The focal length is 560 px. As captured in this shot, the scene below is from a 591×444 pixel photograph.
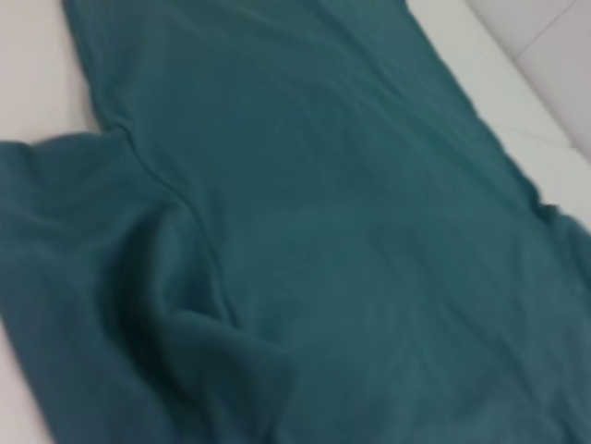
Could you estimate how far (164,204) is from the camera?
0.303 metres

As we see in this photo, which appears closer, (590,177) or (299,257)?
(299,257)

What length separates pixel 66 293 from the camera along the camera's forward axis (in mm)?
243

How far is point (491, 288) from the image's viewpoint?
46.0 cm

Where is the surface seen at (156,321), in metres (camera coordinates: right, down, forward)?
(-0.059, 0.042, 0.250)

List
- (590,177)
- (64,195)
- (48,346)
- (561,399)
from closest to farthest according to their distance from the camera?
(48,346)
(64,195)
(561,399)
(590,177)

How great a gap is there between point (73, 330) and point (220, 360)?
6.3 centimetres

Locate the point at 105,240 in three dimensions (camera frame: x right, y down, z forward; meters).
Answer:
(-0.088, 0.007, 0.269)

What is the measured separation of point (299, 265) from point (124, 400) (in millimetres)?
138

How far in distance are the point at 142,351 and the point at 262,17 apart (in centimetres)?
36.3

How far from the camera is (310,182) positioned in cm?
40.0

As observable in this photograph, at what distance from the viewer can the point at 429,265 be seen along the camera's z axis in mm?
427

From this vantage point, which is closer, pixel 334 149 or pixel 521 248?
pixel 334 149

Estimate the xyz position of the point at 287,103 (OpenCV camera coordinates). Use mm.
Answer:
(-2, -98, 450)

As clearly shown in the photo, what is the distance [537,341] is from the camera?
1.467 feet

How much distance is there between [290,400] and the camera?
0.881 feet

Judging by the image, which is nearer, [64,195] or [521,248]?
[64,195]

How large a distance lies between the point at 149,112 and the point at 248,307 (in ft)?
0.449

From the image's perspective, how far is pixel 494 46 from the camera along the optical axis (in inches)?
38.80

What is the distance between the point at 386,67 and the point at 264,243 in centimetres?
36.4

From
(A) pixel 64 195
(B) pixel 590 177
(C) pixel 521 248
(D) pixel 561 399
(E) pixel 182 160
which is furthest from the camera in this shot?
(B) pixel 590 177

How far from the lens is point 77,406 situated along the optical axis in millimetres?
219

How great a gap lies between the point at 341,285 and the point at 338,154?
5.34 inches
